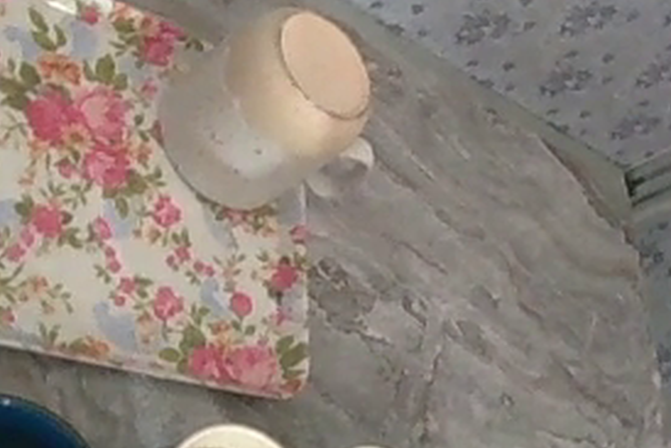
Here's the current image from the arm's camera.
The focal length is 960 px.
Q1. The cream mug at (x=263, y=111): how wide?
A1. 0.118 m

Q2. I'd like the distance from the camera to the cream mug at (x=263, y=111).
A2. Maybe 0.498 m.

